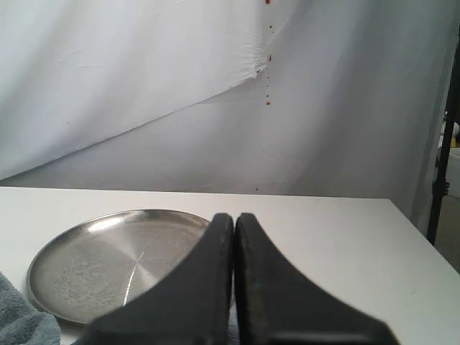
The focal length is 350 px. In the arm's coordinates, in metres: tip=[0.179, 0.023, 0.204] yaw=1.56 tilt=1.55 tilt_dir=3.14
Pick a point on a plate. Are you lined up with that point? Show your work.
Plate: pixel (101, 262)
Where the gripper would land if it went straight down: below the image
Gap right in the image: about -0.166 m
Gap up in the image: about 0.302 m
Image right, in the arm's axes = (cos(yaw), sin(yaw)) = (cos(1.56), sin(1.56)) = (0.011, 1.000)
Image up, in the arm's axes = (-sin(yaw), cos(yaw)) = (-1.000, 0.011)
Move = gap right * image right + gap up * image up = -0.166 * (0.011, 1.000) + 0.302 * (-1.000, 0.011) = (-0.304, -0.163) m
Target = tip + move = (0.179, 0.023) + (-0.304, -0.163) = (-0.125, -0.140) m
Length of the move = sqrt((-0.304)^2 + (-0.163)^2) = 0.345 m
Lined up (within 0.02 m)? 0.345 >= 0.02, so no
